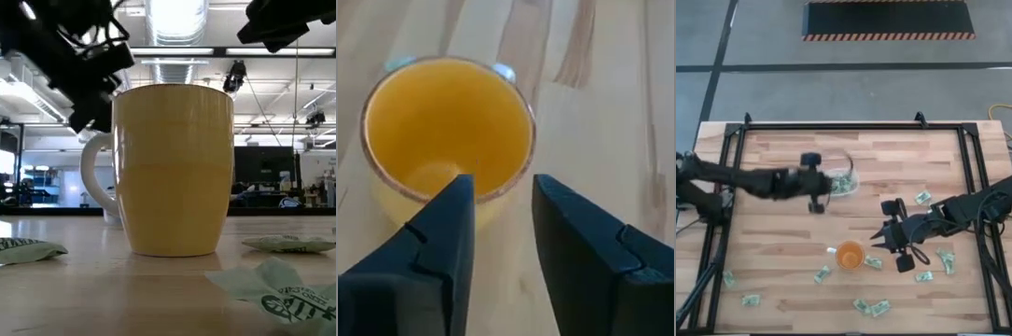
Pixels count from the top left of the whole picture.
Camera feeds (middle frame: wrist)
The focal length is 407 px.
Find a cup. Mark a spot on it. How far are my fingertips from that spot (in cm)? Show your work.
Where the fingertips would meet: at (512, 196), depth ≈ 10.9 cm
Cup: at (446, 134), depth ≈ 26.2 cm
Forward = object depth - fingertip depth = 26.2 - 10.9 = 15.3 cm
Right of the fingertips ≈ -2.8 cm
Down from the fingertips ≈ -1.4 cm
Distance = √(forward² + right² + down²) = √(15.3² + (-2.8)² + (-1.4)²) = 15.6 cm
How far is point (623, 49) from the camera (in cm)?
39.3
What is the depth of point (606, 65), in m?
0.378
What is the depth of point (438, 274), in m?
0.058
